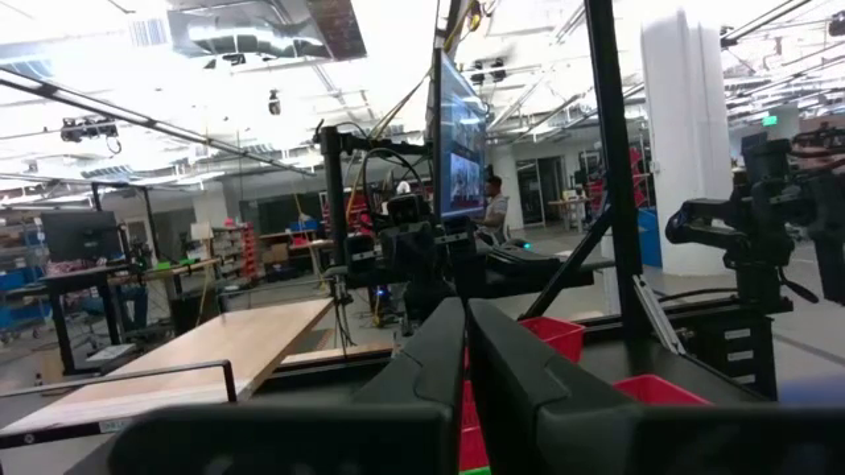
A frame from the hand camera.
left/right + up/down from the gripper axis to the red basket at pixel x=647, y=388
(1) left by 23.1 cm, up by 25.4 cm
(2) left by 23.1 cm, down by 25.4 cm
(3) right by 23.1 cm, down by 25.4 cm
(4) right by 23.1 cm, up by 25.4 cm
3
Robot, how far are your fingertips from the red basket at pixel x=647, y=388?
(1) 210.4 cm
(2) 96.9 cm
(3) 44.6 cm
3
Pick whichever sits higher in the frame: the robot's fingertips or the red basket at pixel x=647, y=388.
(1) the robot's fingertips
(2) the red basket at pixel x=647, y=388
1
